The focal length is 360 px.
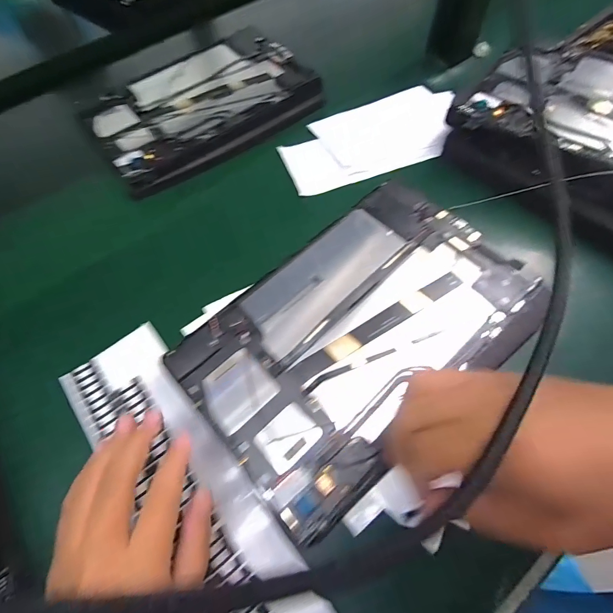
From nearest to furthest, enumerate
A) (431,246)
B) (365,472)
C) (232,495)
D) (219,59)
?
(365,472), (232,495), (431,246), (219,59)

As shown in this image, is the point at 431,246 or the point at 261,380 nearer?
the point at 261,380

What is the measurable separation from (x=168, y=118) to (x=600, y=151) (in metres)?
0.398

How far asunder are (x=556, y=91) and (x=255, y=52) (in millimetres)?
327

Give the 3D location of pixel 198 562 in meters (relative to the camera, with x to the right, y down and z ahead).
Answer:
(-0.055, 0.131, 0.184)

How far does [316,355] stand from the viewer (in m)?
0.247

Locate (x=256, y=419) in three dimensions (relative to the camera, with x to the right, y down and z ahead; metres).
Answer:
(-0.032, 0.073, 0.230)

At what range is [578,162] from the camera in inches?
11.28

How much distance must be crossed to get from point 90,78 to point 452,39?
83.2 centimetres

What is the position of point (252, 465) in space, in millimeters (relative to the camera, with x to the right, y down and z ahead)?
(-32, 96, 217)

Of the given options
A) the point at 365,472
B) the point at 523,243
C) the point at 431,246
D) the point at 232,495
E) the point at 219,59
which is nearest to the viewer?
the point at 365,472

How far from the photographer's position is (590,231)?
299 mm

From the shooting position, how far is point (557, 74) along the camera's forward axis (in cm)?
32.9

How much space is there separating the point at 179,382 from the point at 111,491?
7.7cm

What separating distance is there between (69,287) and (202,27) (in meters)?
0.832

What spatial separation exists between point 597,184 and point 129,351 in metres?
0.392

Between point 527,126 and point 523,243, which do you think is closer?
point 527,126

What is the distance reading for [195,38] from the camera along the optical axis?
85.9cm

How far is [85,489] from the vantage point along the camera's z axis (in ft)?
0.576

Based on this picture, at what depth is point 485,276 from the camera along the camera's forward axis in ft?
0.865

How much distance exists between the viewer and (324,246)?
0.953 feet

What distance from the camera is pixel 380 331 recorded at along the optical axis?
25.2 centimetres

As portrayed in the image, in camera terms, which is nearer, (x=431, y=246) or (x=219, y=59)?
(x=431, y=246)
